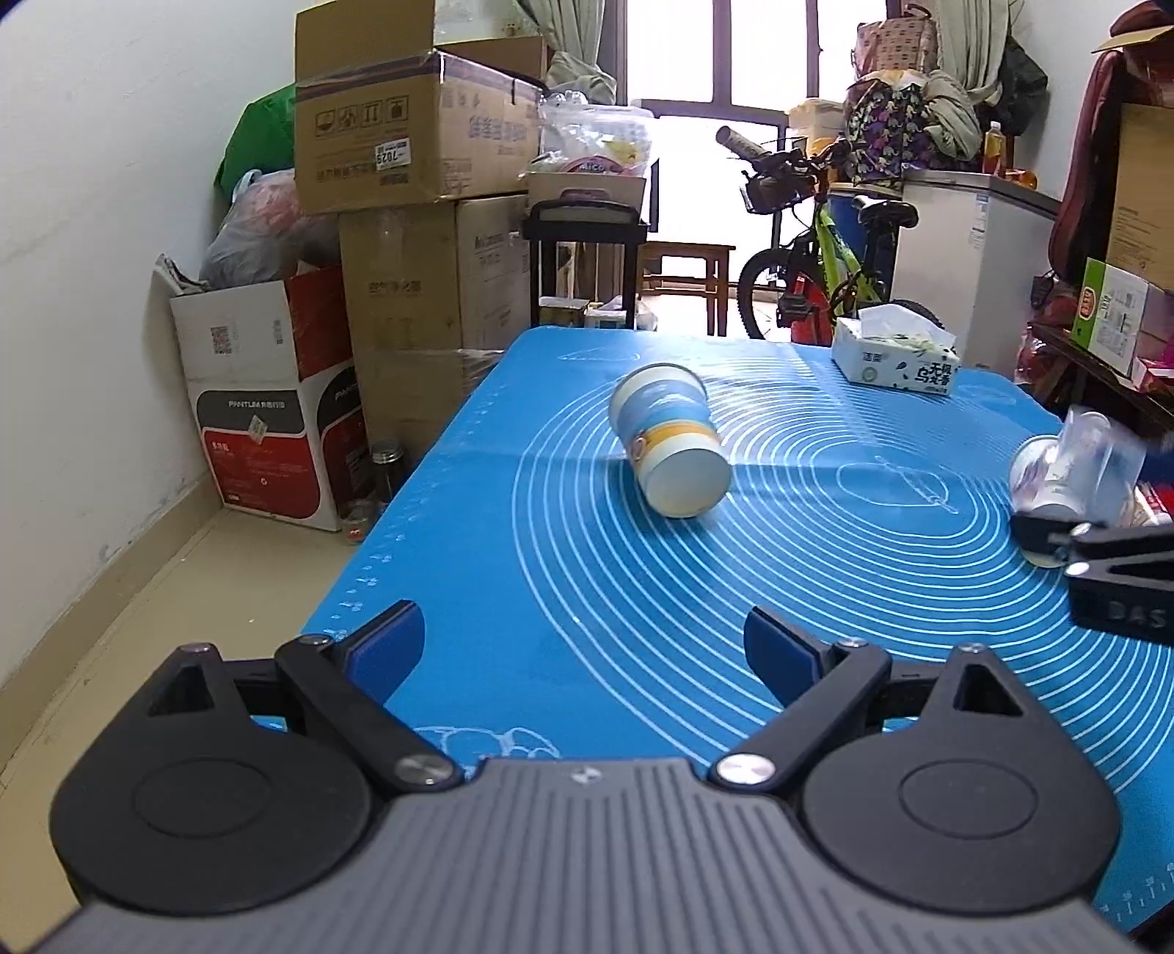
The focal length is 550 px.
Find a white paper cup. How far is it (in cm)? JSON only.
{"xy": [658, 412], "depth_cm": 30.2}
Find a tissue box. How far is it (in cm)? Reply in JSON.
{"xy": [882, 362], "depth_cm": 48.8}
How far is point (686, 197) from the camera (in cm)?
263.0
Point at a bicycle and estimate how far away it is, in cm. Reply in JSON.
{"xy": [850, 279], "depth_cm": 102.9}
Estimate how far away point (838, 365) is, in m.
0.540
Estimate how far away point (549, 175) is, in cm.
75.6
